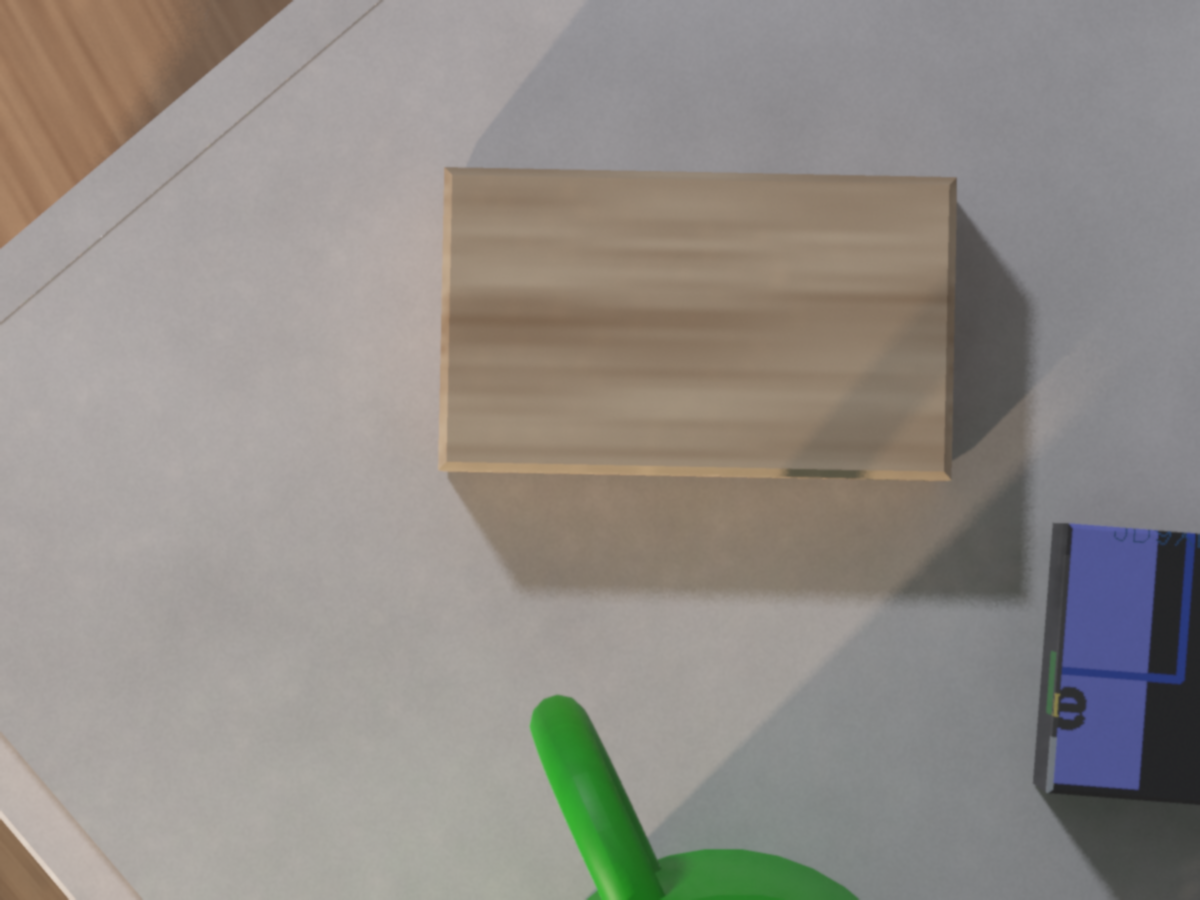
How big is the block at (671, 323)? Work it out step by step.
Physical size ≈ 9.1 cm
Edge pixels: (441, 319), (953, 329)
Size in pixels = √((953 − 441)² + (329 − 319)²) = 512 px
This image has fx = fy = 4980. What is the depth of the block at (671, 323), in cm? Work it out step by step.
Depth = focal length × physical size / size in pixels = 4980 × 9.1 / 512 = 88.5 cm
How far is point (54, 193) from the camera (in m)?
1.365
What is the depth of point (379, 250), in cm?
91.1
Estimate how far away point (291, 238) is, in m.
0.911
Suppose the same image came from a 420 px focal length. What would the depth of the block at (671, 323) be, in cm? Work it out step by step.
Depth = focal length × physical size / size in pixels = 420 × 9.1 / 512 = 7.5 cm
